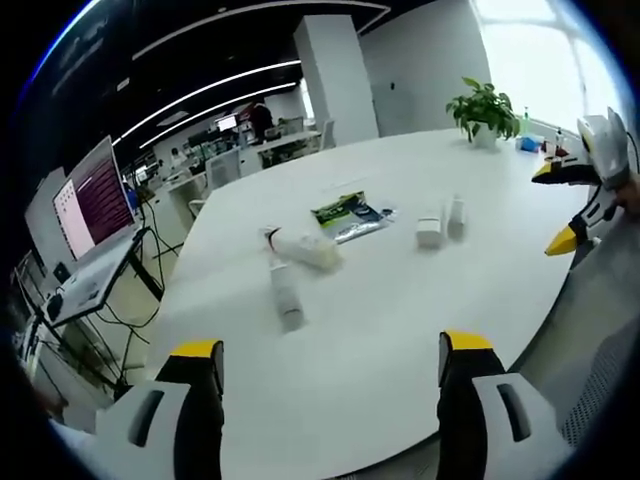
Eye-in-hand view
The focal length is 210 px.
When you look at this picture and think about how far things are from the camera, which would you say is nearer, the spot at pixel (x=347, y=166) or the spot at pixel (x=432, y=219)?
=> The spot at pixel (x=432, y=219)
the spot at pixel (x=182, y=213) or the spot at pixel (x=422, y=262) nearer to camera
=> The spot at pixel (x=422, y=262)
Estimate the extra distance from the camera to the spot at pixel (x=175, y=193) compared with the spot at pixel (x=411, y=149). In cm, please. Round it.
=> 117 centimetres
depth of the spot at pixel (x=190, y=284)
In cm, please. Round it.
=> 37 centimetres
